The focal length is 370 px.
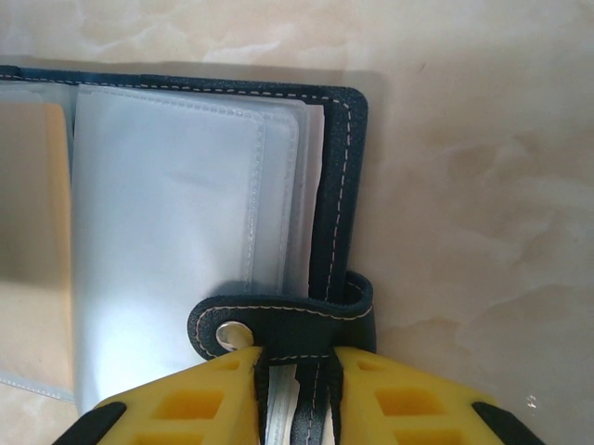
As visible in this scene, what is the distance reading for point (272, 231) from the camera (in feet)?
0.28

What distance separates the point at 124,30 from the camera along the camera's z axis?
10.0cm

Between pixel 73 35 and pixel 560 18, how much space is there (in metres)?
0.12

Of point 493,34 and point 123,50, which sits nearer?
point 493,34

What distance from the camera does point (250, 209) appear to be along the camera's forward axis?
0.09 m

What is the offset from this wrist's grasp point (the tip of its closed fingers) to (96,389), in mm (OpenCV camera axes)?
(-61, 14, 15)

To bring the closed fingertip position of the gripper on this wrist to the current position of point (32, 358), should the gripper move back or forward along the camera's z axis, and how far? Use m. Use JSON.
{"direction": "forward", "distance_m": 0.021}

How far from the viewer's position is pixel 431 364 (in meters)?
0.09

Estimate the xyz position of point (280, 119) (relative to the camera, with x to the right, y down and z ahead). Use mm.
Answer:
(-4, -24, 80)

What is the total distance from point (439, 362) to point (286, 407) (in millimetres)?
41

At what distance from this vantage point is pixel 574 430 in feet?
0.27

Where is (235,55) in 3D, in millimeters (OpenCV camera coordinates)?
(-16, -43, 92)

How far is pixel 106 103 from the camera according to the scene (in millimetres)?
92

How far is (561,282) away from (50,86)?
13.7 centimetres

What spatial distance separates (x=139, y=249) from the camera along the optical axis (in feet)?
0.31

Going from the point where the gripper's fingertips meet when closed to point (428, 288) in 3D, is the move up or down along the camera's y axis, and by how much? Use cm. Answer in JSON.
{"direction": "up", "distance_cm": 2.1}

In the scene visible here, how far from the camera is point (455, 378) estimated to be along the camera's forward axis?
0.09 meters

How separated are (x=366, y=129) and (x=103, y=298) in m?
0.08

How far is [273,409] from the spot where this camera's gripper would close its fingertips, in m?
0.01

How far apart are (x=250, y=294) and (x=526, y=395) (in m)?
0.07

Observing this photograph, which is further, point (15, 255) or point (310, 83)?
point (15, 255)

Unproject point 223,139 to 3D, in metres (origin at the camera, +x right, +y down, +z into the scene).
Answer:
(-0.017, -0.020, 0.084)

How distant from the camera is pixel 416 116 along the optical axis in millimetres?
81

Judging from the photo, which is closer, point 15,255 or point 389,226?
point 389,226
